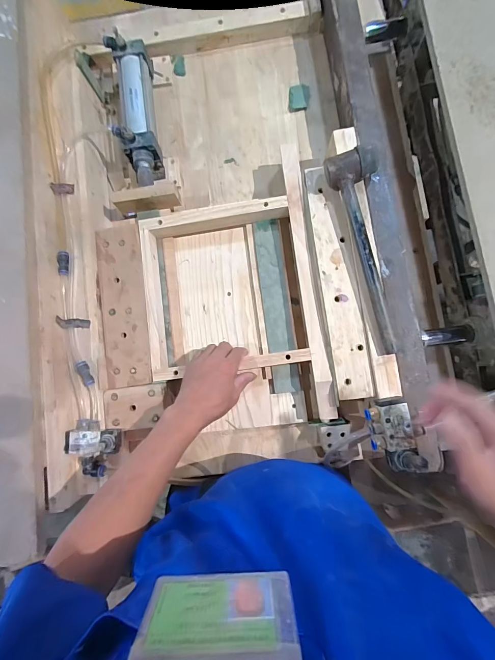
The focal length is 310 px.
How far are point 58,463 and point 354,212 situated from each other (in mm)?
605

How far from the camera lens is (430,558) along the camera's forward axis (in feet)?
4.078

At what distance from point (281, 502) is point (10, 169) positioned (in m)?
0.614

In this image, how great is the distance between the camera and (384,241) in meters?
0.517

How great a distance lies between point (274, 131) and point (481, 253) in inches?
17.48

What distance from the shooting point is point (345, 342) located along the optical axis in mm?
514

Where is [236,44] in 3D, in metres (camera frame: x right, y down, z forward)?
(-0.024, -0.590, 0.648)

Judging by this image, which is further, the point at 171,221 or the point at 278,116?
the point at 278,116

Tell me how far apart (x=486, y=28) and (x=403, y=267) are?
1.297 ft

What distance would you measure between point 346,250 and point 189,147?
0.391m

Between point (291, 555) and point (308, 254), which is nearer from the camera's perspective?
point (291, 555)

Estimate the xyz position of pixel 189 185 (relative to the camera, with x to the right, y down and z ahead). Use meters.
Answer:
(-0.117, -0.292, 0.635)

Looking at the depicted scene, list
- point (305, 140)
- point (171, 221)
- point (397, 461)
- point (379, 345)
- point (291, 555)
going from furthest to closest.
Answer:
point (305, 140)
point (171, 221)
point (379, 345)
point (397, 461)
point (291, 555)

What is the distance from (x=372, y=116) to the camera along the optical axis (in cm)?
53.1

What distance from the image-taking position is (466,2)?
1.658 ft

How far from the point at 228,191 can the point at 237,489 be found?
533 mm

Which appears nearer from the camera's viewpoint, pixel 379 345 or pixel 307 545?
pixel 307 545

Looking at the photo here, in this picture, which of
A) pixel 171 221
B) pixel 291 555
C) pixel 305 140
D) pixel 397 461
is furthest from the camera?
pixel 305 140

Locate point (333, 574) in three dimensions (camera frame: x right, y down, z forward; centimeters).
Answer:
(6.8, 19.3, 24.8)

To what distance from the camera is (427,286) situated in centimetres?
58.5

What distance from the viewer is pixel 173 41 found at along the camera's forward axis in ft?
2.106

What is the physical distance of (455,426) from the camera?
337 mm

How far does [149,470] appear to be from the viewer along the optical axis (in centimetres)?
39.0
